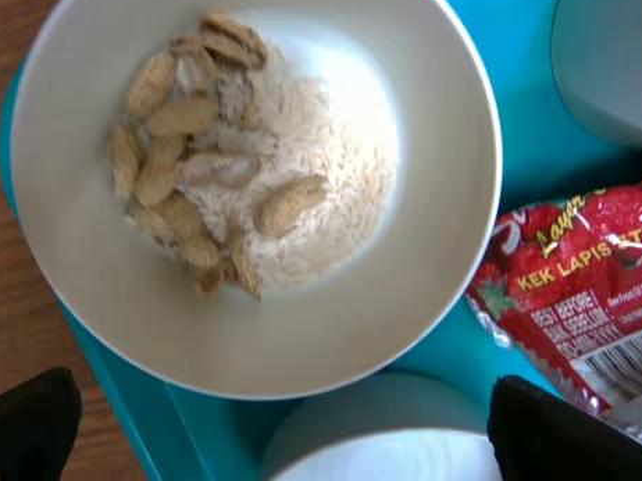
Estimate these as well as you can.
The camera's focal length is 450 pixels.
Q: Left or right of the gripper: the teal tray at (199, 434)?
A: Horizontally, the teal tray at (199, 434) is offset from the gripper to the left.
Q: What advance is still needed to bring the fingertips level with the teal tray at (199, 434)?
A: Counting only the direction the gripper points, the teal tray at (199, 434) is ahead of the jaw tips by 6cm.
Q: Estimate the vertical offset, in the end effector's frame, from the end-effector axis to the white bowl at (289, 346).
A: The gripper's vertical error to the white bowl at (289, 346), expressed in its own frame, is 2cm down.
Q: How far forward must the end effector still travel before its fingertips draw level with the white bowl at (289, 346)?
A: The axial distance from the jaws to the white bowl at (289, 346) is 4cm.
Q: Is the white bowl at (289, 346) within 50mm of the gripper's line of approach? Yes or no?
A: yes
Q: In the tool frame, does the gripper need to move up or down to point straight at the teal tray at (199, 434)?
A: In the gripper's frame, the vertical direction toward the teal tray at (199, 434) is down.
